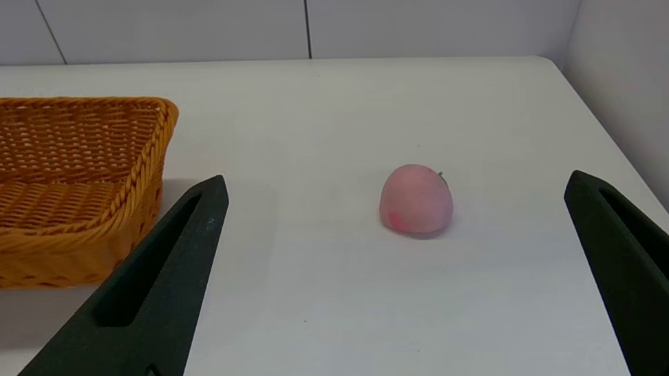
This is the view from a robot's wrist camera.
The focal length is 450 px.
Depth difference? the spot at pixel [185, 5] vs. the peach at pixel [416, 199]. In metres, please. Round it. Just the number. 0.32
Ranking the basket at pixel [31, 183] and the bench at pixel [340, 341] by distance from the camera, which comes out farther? basket
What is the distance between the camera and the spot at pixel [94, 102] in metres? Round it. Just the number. 0.45
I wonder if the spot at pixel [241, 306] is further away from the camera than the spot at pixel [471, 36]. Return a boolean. false
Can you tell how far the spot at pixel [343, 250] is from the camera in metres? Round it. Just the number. 0.39
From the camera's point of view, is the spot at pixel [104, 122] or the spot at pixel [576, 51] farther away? spot at pixel [576, 51]
